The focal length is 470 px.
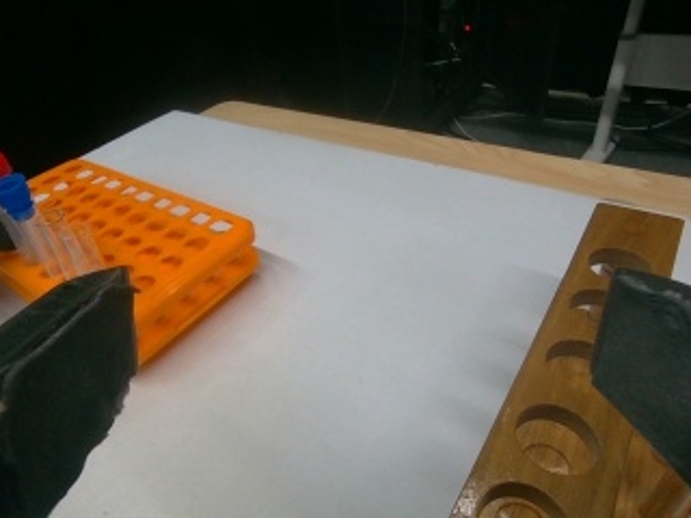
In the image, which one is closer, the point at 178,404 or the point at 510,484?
the point at 510,484

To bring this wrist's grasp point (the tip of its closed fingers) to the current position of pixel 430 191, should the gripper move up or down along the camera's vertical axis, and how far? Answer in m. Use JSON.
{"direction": "up", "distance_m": 0.066}

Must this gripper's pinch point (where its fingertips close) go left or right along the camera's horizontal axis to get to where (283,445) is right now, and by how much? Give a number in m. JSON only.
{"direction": "left", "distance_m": 0.033}

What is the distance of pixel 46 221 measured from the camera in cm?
24.3

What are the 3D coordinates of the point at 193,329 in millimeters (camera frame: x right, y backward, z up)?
(-102, -308, -47)

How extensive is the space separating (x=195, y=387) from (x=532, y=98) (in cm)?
166.5

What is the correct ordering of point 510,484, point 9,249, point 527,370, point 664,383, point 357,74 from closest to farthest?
point 664,383, point 510,484, point 527,370, point 9,249, point 357,74

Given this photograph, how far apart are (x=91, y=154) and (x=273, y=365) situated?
0.433 m

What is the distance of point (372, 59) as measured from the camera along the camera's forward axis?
4.932 feet

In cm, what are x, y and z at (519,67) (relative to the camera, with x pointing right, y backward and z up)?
(60.9, -169.2, 67.5)

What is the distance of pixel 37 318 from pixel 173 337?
23.5 centimetres

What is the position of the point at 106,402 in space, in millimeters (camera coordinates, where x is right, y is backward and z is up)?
(-39, -74, -24)

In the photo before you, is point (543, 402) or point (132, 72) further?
point (132, 72)

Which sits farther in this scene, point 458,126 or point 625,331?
point 458,126

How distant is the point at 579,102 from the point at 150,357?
6.994 ft

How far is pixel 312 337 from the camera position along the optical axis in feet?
0.966

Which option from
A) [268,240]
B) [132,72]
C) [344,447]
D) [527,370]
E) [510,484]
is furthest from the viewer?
[132,72]

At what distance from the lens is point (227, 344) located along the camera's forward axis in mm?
296

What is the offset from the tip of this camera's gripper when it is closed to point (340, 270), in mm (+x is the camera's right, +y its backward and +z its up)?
(-6, -230, -2)

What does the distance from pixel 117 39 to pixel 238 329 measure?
120.9 centimetres

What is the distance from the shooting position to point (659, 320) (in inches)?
2.98

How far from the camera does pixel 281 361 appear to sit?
0.925ft

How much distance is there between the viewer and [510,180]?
0.416 m

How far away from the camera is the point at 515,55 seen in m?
1.715

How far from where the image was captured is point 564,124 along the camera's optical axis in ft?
6.071

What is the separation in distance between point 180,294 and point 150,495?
0.109 meters

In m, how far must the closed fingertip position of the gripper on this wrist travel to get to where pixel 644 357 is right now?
0.059
